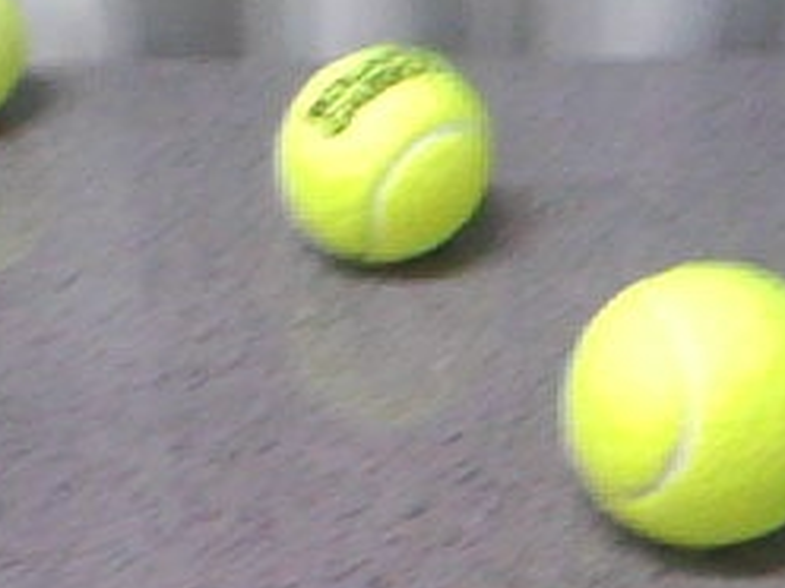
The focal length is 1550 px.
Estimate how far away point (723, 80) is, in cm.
61.4
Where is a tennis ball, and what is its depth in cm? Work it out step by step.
Location: (384, 140)
Endpoints: (383, 45), (383, 260)
Apparent span = 260 - 45 = 215 px
Actual span ≈ 6.7 cm
Distance from the camera = focal length · actual span / apparent span = 1550 · 6.7 / 215 = 48.3 cm
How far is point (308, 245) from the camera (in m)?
0.519
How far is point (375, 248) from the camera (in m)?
0.490
